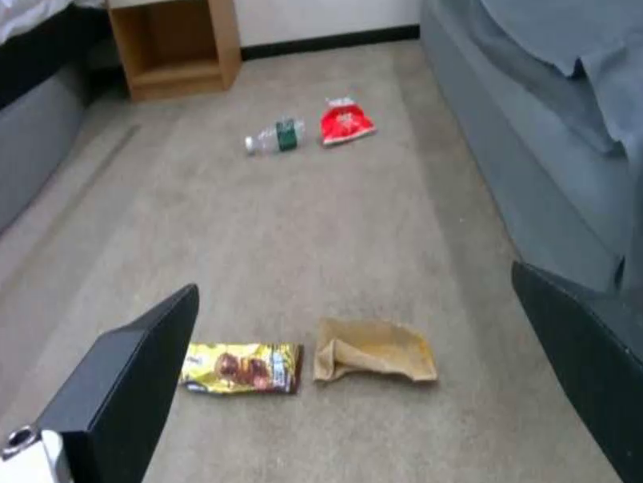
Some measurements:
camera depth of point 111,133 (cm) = 141.1
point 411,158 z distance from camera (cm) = 103.5
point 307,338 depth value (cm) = 66.5
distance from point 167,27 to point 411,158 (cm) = 127.6
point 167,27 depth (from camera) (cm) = 174.1
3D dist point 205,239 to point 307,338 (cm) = 35.4
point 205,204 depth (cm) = 100.2
